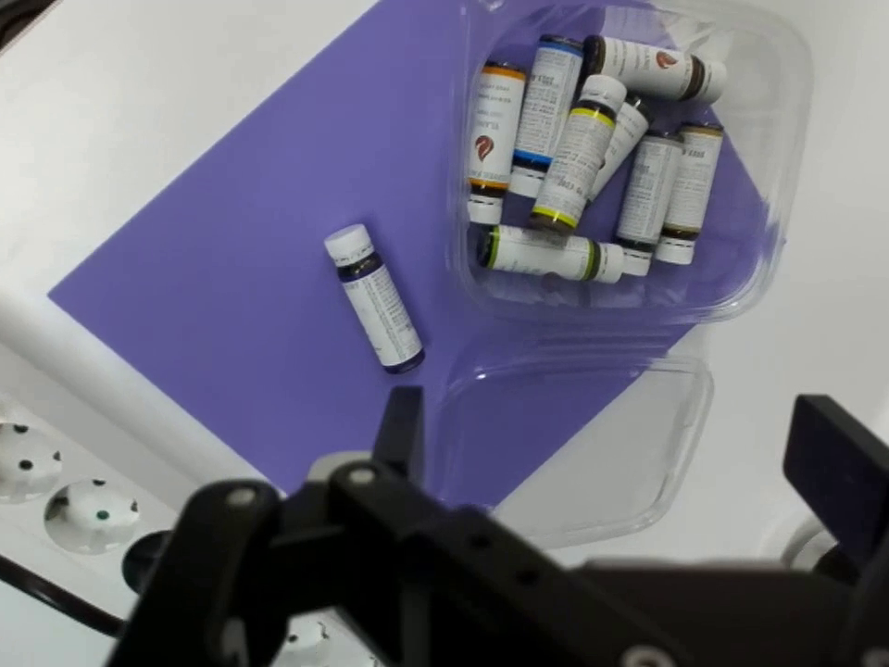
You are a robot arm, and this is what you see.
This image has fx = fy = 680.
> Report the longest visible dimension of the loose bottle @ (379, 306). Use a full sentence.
The object referred to as the loose bottle @ (379, 306) is roughly 7.7 centimetres long.
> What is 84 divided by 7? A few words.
It is twelve.
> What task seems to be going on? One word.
Sorting
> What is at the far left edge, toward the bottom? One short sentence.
It is a white power strip with round sockets.
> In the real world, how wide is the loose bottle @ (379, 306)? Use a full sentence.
Width-wise, the loose bottle @ (379, 306) comes in at 2.4 centimetres.
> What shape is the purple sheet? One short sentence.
The purple sheet is rectangular.
